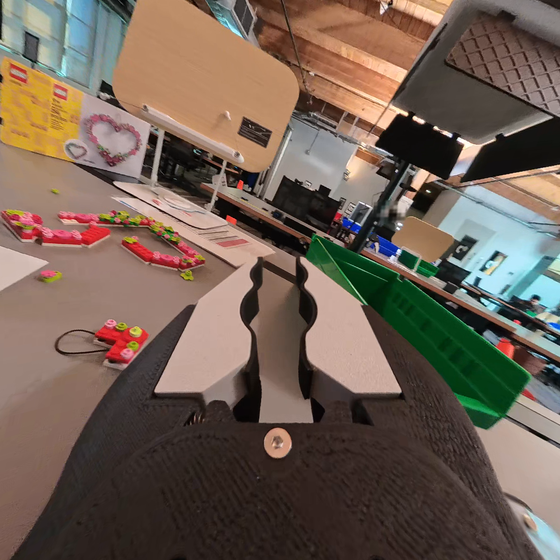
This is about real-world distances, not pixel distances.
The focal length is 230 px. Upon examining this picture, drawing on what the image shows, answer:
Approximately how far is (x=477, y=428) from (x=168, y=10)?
0.894 m

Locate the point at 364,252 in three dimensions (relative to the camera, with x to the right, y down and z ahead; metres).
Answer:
(0.589, -0.193, 1.632)

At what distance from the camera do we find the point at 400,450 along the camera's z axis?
0.160 ft

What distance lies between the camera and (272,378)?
22.9cm

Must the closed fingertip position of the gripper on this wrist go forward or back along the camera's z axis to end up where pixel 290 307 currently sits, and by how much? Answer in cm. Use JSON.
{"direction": "forward", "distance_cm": 22.3}

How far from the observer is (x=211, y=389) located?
0.212ft

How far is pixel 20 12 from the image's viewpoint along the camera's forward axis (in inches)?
168.14

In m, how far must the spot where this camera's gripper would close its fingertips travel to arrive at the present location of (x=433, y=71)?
0.417

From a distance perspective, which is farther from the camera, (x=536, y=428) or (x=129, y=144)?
(x=129, y=144)

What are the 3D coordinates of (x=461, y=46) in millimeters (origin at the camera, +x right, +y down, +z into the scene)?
(183, -236, 237)

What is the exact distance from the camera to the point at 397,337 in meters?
0.080

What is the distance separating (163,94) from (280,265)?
42.1cm

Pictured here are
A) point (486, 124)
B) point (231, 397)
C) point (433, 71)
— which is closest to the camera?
point (231, 397)

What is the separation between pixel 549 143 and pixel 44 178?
29.74 inches

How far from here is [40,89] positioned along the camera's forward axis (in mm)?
428

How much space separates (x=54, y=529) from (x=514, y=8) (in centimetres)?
46.1

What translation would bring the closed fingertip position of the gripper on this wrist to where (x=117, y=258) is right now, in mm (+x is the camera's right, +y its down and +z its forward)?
(-197, -13, 133)

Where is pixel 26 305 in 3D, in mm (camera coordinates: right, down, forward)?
(-197, 20, 182)

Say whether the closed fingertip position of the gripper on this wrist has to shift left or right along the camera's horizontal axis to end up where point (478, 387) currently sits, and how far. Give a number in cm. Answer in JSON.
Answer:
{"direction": "right", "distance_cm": 24.1}

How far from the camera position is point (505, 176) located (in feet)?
16.245

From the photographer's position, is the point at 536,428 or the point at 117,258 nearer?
the point at 117,258

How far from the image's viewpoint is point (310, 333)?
0.082m

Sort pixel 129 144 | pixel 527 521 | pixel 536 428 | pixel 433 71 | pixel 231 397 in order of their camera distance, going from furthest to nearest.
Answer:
pixel 129 144, pixel 536 428, pixel 433 71, pixel 527 521, pixel 231 397

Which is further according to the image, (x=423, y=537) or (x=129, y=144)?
(x=129, y=144)

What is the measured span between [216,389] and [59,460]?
12.4 cm

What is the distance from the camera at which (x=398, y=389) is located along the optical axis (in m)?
0.064

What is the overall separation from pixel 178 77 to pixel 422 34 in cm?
464.0
